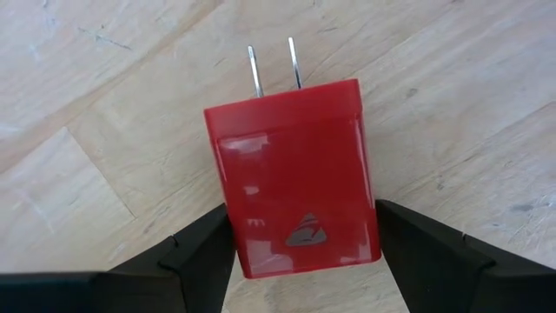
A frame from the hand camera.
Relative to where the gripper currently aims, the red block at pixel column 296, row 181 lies 0.6 cm left and 2.1 cm up.
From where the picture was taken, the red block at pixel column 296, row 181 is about 8.2 cm away.
